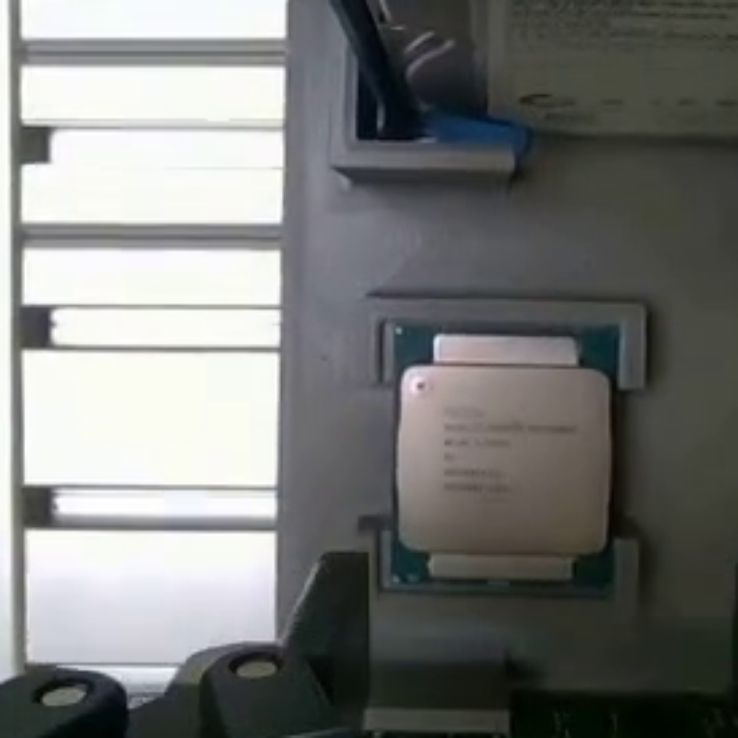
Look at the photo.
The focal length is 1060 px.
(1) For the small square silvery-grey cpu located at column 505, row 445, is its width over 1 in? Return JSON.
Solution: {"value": true}
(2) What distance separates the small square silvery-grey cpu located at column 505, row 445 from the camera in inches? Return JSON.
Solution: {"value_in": 8.3}
